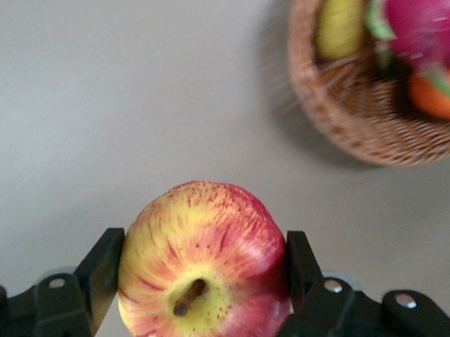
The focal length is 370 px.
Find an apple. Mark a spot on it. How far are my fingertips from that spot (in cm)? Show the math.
Where the fingertips would meet: at (205, 258), depth: about 16.4 cm
Apple: at (203, 272), depth: about 13.2 cm
Ahead = object depth - fingertip depth = 13.2 - 16.4 = -3.2 cm
Right of the fingertips: about 0.1 cm
Down from the fingertips: about -0.7 cm
Distance = sqrt(ahead^2 + right^2 + down^2) = sqrt((-3.2)^2 + 0.1^2 + (-0.7)^2) = 3.3 cm
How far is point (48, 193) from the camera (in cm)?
40.1
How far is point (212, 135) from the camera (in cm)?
41.0
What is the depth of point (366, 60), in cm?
38.2
